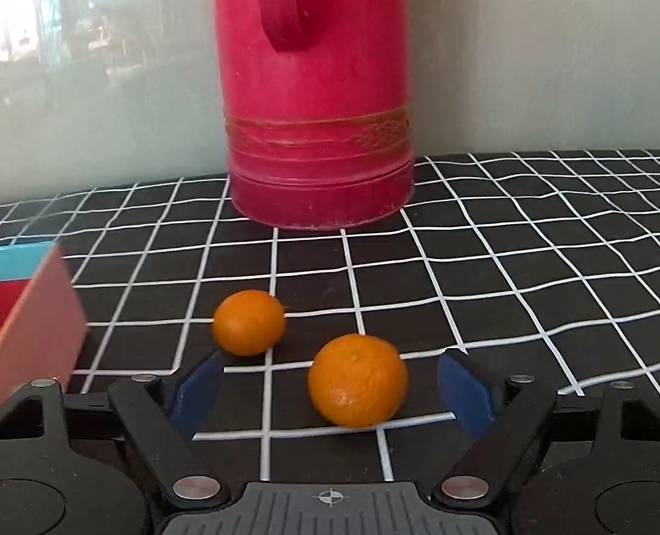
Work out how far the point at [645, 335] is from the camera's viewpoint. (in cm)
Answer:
Approximately 20.0 centimetres.
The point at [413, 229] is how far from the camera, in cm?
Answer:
Approximately 30.4 centimetres.
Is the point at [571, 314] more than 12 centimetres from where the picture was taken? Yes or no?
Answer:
Yes.
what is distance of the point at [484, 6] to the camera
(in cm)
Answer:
Approximately 36.7 centimetres.
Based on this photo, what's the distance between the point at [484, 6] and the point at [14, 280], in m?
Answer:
Approximately 0.439 metres.
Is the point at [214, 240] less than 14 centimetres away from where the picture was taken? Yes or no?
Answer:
No.
